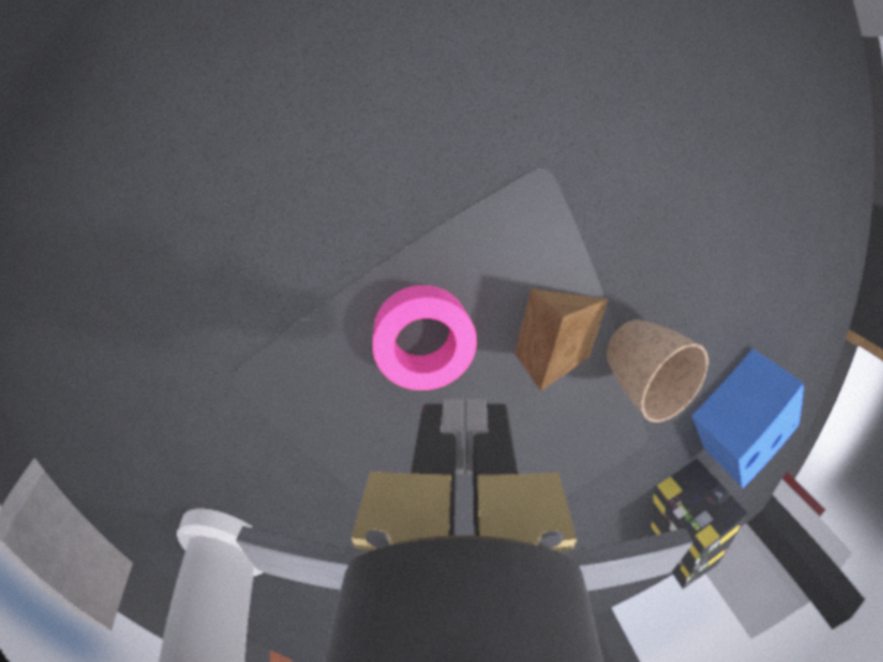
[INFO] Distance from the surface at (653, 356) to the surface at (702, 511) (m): 0.26 metres
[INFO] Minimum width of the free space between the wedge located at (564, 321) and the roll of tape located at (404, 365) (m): 0.03 metres
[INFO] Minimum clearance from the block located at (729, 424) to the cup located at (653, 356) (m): 0.12 metres
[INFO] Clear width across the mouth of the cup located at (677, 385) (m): 0.05 metres
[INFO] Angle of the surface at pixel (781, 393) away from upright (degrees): 0°
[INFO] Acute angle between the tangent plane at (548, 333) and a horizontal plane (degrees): 90°
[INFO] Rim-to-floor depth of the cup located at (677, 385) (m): 0.04 metres
